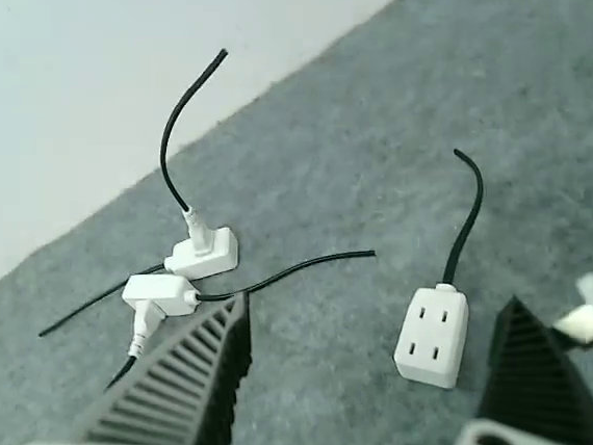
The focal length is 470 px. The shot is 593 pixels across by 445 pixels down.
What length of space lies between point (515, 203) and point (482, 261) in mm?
50

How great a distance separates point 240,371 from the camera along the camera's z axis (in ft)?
0.355

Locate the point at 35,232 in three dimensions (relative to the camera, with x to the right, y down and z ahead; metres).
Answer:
(-0.261, 0.010, 0.475)

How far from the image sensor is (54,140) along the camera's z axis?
1.455 ft

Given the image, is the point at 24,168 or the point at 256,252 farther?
the point at 24,168

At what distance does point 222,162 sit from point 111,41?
0.477 feet

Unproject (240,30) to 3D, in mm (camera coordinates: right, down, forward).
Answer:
(-57, -197, 484)

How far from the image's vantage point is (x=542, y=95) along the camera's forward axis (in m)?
0.357

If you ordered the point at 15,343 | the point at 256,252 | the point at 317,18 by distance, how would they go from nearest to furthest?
the point at 256,252 < the point at 15,343 < the point at 317,18

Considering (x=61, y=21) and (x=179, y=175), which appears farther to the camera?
(x=179, y=175)

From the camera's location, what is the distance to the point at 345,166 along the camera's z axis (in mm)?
389

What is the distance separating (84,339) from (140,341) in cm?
7.4

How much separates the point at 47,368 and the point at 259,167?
238 millimetres

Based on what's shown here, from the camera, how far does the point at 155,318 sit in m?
0.338

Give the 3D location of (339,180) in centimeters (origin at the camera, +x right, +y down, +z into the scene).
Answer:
(3.5, -3.4, 38.1)

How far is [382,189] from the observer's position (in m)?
0.355

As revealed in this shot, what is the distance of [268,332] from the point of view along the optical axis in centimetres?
30.7

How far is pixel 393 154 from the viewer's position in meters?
0.376

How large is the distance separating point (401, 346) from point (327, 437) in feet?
0.203

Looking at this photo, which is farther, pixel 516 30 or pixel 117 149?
pixel 117 149

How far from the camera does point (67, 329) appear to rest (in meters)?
0.387

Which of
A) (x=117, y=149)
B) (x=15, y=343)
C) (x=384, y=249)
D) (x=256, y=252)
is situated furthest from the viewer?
(x=117, y=149)

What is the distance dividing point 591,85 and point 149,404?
1.247ft
